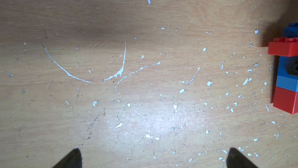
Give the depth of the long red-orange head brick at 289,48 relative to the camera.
22 cm

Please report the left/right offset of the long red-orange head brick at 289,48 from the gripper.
21 cm to the right

